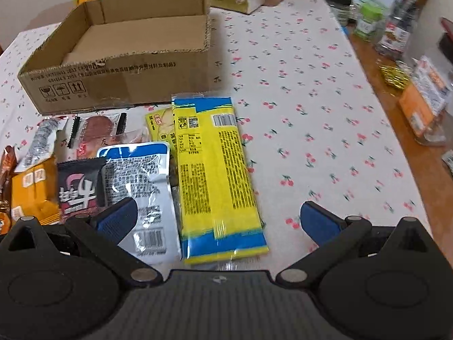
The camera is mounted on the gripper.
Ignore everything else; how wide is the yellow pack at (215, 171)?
6.2 cm
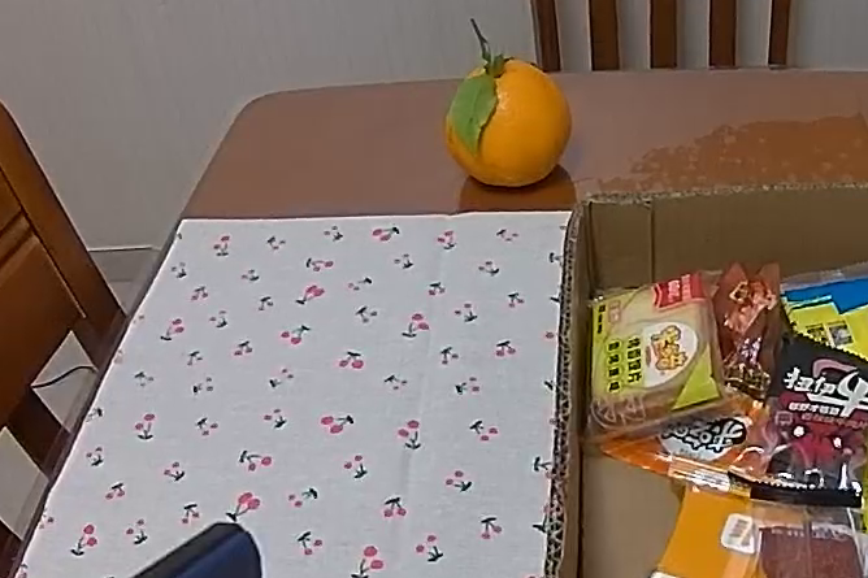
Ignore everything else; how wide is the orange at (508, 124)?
7.6 cm
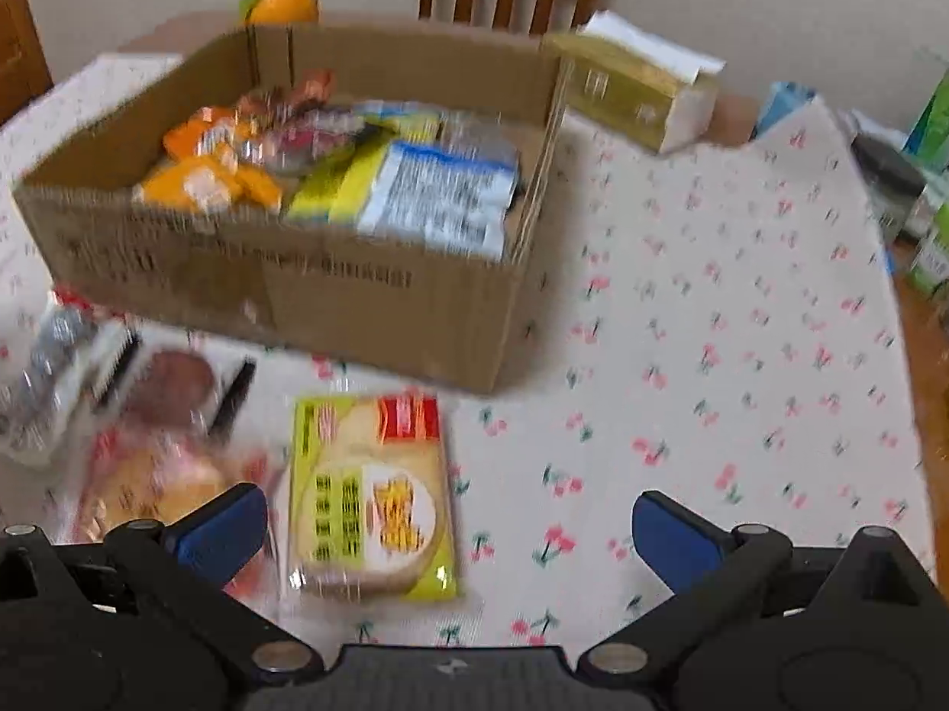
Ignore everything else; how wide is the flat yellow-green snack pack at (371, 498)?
5.7 cm
